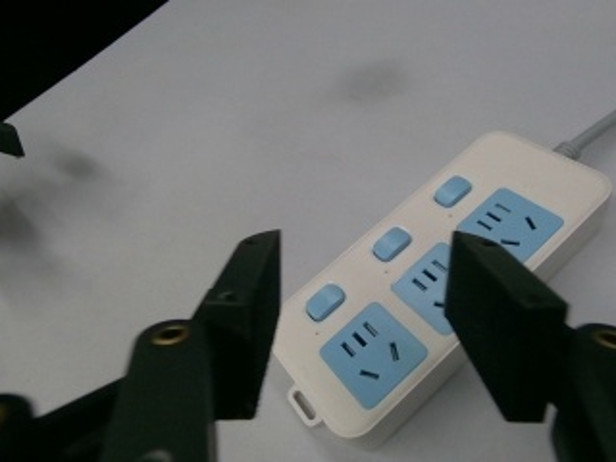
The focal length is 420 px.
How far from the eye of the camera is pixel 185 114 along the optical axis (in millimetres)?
395

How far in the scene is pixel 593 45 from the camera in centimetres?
27.4

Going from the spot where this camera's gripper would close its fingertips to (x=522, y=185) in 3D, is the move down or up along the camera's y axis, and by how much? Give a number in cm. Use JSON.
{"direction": "up", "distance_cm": 2.8}

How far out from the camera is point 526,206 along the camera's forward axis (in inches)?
7.38

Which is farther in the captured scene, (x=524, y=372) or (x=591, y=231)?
(x=591, y=231)

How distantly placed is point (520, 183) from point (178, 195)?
0.24m

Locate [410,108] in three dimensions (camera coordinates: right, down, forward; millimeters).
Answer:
(74, -87, 296)

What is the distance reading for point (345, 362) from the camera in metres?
0.17

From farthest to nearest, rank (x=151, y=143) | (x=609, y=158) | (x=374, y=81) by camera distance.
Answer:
(x=151, y=143) → (x=374, y=81) → (x=609, y=158)

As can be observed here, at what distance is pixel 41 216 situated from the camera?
37.3 centimetres

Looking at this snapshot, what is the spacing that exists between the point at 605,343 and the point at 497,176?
152 mm

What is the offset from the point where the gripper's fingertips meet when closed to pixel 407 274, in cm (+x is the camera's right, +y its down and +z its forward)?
(3.2, 1.3, 7.5)

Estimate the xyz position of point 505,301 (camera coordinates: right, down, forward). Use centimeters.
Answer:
(3.6, 1.3, 7.5)

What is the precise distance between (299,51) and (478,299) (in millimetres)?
361

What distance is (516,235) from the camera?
180mm

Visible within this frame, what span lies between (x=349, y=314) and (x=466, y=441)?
0.07 m

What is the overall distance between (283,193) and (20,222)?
256mm

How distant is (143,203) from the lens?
1.096 ft

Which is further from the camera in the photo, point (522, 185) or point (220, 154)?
point (220, 154)

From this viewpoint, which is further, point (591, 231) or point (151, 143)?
point (151, 143)

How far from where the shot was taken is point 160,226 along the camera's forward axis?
311mm

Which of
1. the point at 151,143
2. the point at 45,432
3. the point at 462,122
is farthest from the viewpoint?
the point at 151,143

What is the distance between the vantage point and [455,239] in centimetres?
10.3

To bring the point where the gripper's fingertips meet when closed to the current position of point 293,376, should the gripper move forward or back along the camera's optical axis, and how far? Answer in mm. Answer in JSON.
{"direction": "forward", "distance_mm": 67}

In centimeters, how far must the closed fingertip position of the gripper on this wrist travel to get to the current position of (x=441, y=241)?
9.3

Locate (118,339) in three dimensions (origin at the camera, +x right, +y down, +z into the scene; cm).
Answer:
(-11.7, 6.7, 26.1)

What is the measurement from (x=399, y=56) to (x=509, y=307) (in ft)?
1.01
